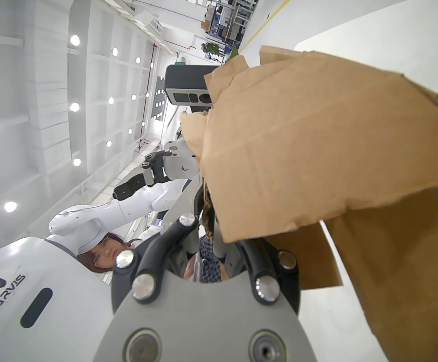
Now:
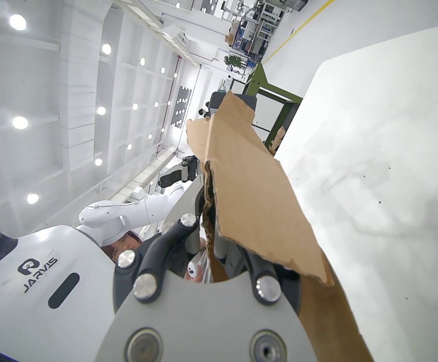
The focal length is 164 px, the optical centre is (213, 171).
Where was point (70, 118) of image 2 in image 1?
[41, 118]
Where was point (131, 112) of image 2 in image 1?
[107, 107]
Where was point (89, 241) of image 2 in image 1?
[60, 252]
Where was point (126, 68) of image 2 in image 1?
[98, 60]
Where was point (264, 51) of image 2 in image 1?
[241, 37]
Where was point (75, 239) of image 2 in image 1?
[45, 251]
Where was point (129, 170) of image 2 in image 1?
[111, 169]
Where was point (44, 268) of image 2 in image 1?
[11, 287]
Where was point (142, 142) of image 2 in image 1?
[122, 138]
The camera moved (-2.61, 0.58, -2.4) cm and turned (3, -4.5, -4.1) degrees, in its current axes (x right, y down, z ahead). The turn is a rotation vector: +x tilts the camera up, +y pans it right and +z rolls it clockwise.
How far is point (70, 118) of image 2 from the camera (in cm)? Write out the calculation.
Same point in image 1: (41, 118)
Lens distortion: too large to triangulate
Estimated depth ~ 339.3 cm
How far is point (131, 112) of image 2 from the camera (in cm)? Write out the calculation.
Same point in image 1: (107, 107)
Lens distortion: small
With the camera's turn undone = (107, 107) rotated by (-3, 4.5, 4.1) degrees = (130, 113)
Disparity in x = 130 - 131 = -1 px, too small to triangulate
Estimated depth ~ 488.6 cm
